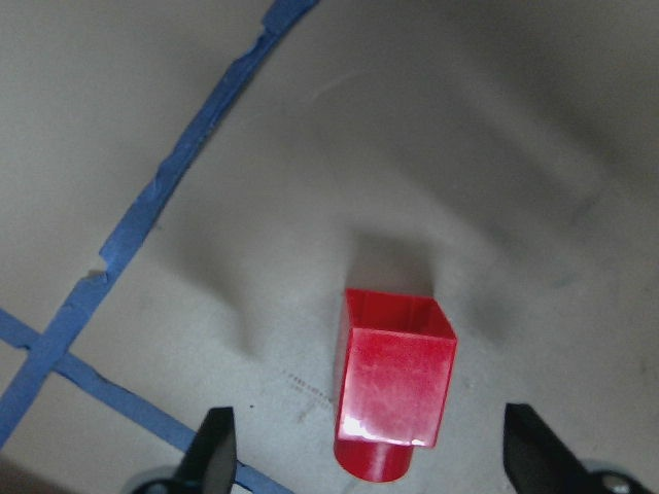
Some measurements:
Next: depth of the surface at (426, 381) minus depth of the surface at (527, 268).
-0.025 metres

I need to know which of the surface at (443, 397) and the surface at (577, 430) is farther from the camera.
the surface at (577, 430)

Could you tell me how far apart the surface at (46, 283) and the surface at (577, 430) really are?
0.198 metres

